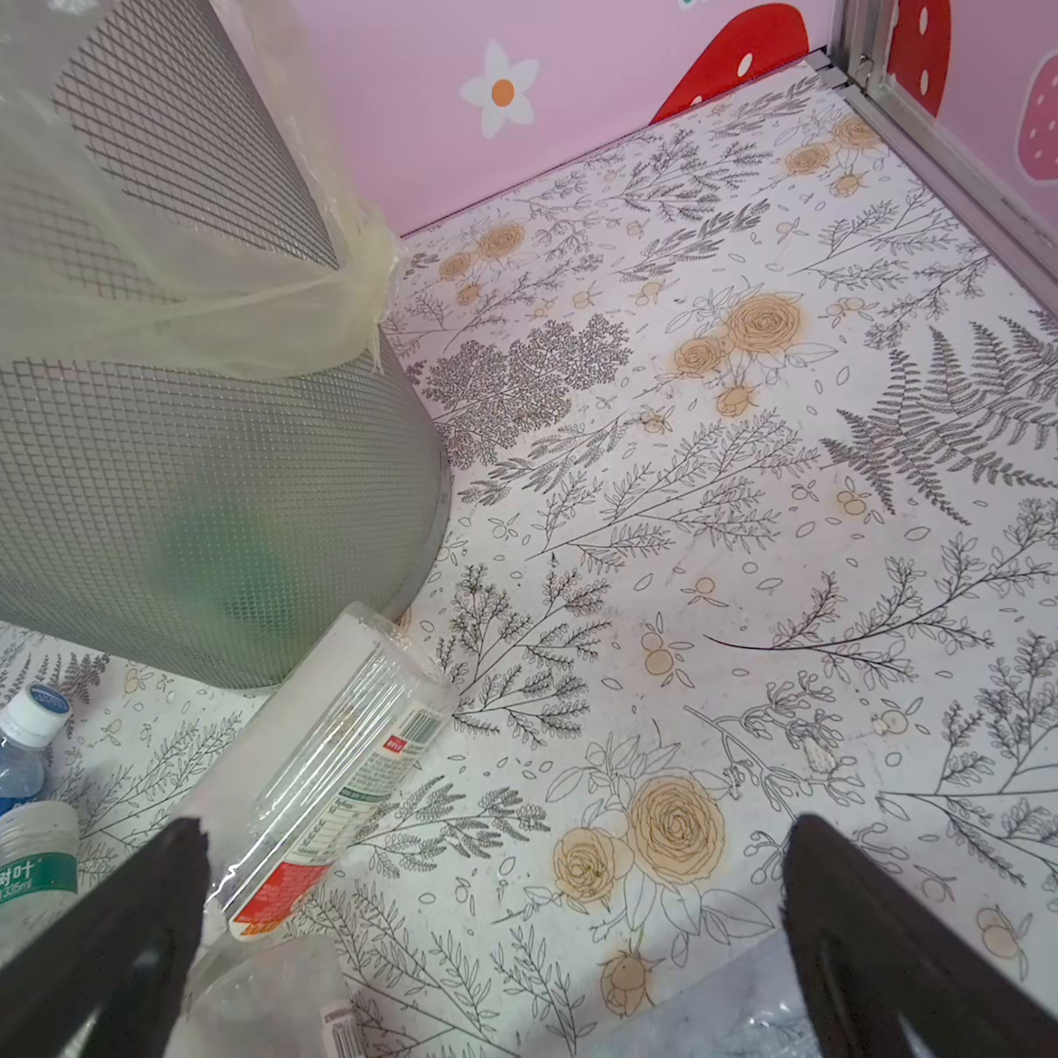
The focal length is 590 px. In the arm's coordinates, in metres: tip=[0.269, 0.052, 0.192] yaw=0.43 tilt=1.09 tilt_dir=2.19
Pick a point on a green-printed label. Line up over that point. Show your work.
Green-printed label: pixel (44, 872)
Spot straight below the gripper: (640, 905)
Error right in the picture ≈ -0.295 m
Error up in the picture ≈ 0.017 m
Picture right, in the arm's axes = (cos(yaw), sin(yaw)) = (cos(0.43), sin(0.43)) = (0.909, 0.417)
Picture up, in the arm's axes = (-sin(yaw), cos(yaw)) = (-0.417, 0.909)
Move = error right × picture right + error up × picture up = -0.295 × (0.909, 0.417) + 0.017 × (-0.417, 0.909) = (-0.275, -0.108) m
Target = tip + move = (0.269, 0.052) + (-0.275, -0.108) = (-0.006, -0.056) m
Length of the move = √((-0.275)² + (-0.108)²) = 0.295 m
Lined up already (within 0.02 m)? 0.295 ≥ 0.02, so no
